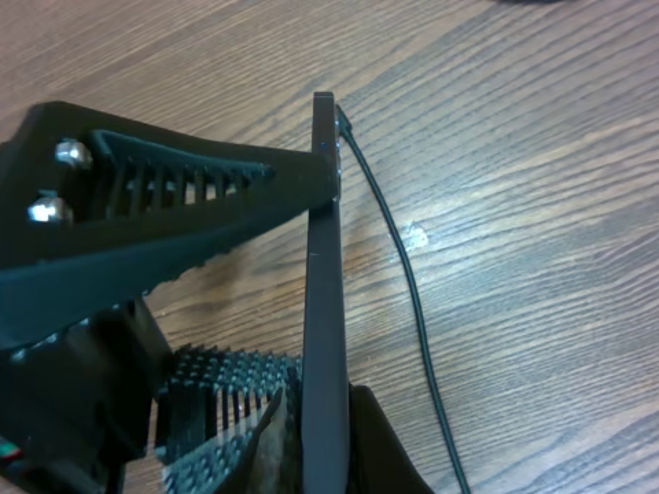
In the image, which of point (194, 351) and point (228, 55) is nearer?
point (194, 351)

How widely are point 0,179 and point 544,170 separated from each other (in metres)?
0.290

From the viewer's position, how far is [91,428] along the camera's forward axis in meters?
0.128

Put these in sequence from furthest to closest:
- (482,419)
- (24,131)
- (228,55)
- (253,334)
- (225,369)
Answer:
(228,55), (253,334), (482,419), (225,369), (24,131)

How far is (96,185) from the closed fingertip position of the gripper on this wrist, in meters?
0.078

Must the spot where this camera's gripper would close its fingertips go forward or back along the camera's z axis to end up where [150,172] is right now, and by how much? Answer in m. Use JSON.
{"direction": "forward", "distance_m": 0.020}

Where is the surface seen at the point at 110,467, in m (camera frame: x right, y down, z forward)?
(-0.073, 0.073, 0.149)

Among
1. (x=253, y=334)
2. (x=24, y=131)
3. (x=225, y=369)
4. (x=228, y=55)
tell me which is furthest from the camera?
(x=228, y=55)

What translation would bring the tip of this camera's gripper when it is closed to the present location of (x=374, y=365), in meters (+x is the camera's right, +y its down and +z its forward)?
(0.027, 0.043, 0.196)

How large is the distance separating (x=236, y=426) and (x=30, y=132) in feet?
0.399

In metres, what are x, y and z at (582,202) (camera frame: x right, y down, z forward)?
(0.163, -0.029, 0.281)

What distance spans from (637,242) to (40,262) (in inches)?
12.17

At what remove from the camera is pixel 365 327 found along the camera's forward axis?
0.296 meters

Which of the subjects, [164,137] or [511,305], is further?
[511,305]

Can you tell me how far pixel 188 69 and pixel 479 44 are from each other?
22.4 cm

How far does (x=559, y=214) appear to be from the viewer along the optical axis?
28.3 centimetres

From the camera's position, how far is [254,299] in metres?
0.315

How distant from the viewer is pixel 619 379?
0.856 feet

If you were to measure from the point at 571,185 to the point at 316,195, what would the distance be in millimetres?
237

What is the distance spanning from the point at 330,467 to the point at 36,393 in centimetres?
7.6

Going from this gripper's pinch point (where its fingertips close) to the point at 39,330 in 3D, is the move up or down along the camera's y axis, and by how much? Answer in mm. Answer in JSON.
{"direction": "up", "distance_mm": 19}

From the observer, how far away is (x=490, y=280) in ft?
0.935

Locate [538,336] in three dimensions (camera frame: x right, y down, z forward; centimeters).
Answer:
(13.0, 5.6, 27.4)

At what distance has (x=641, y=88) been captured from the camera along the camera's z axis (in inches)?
11.22

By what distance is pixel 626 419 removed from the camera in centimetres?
25.7

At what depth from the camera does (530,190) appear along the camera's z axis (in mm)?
289

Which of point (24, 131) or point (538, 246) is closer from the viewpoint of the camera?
point (24, 131)
